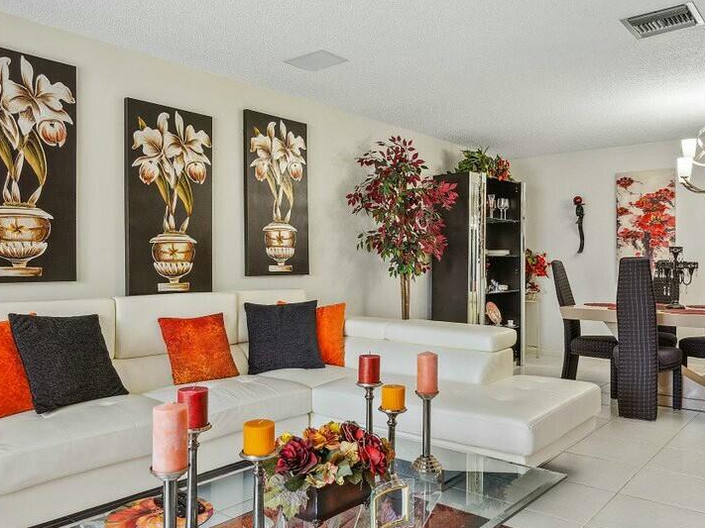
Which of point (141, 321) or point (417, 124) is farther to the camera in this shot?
point (417, 124)

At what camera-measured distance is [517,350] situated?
6496 mm

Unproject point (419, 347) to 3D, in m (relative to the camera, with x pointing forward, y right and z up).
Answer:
(3.97, 0.43, -0.51)

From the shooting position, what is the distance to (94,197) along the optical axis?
12.1 ft

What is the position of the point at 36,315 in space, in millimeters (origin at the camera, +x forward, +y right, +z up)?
(3088, -1451, -234)

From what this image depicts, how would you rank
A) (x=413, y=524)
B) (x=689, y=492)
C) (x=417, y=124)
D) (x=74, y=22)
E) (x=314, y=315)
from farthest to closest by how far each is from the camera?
(x=417, y=124)
(x=314, y=315)
(x=74, y=22)
(x=689, y=492)
(x=413, y=524)

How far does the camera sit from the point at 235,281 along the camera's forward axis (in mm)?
4425

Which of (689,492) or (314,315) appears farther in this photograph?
(314,315)

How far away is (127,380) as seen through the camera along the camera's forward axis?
3.45 m

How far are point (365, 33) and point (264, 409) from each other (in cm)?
207

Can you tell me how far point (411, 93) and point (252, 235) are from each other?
61.2 inches

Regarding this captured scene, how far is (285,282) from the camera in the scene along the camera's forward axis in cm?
479

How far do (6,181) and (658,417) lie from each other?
422 cm

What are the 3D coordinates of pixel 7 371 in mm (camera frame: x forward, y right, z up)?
(2890, -1472, -460)

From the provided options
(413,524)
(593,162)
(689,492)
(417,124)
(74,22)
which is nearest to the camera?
(413,524)

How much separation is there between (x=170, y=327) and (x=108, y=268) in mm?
527

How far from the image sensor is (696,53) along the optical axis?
3581mm

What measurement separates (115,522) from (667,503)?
2240mm

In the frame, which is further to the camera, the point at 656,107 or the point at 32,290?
the point at 656,107

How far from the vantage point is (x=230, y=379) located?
3628 mm

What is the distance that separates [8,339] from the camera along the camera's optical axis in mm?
2968

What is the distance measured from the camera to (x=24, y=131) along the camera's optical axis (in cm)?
335

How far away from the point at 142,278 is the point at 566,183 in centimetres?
487
